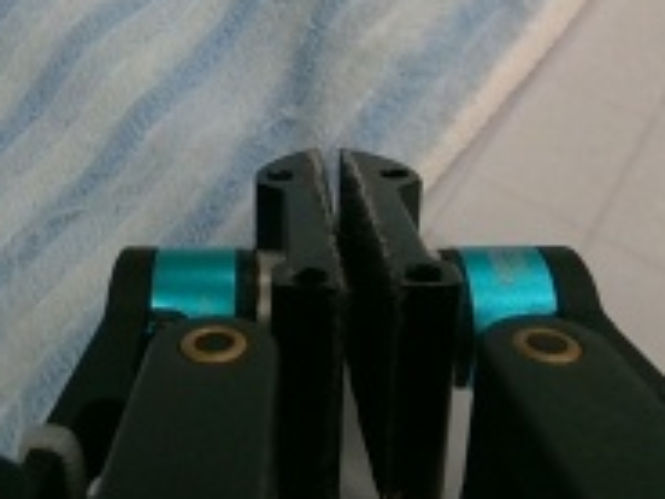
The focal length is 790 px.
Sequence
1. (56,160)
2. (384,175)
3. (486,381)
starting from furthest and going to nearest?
(56,160) → (384,175) → (486,381)

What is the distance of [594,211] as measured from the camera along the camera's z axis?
0.122 meters

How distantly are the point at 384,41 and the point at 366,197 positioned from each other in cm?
5.6

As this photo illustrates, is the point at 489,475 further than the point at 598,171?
No

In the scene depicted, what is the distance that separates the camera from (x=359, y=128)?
4.98 inches

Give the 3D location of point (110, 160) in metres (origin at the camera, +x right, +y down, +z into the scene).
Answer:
(-0.036, -0.014, 0.123)

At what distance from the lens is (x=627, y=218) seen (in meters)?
0.121

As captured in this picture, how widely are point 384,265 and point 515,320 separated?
0.043 feet

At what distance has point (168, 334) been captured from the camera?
6.9 centimetres

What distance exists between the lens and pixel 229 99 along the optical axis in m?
0.129

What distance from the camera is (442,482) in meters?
0.082

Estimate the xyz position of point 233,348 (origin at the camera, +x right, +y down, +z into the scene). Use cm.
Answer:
(-0.9, 0.8, 6.8)

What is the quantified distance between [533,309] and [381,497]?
0.081 ft

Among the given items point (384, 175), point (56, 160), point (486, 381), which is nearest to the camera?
point (486, 381)

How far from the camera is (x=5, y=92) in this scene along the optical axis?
12.9 cm

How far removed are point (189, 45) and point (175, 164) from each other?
0.082ft

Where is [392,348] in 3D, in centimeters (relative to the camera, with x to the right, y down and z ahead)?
(0.5, 0.9, 7.7)

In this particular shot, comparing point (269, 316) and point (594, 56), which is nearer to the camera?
point (269, 316)

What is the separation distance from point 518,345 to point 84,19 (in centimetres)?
10.3

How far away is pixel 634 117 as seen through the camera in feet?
0.425

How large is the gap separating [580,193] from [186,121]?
6.3cm

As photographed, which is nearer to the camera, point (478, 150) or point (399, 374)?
point (399, 374)

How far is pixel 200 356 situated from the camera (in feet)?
0.218
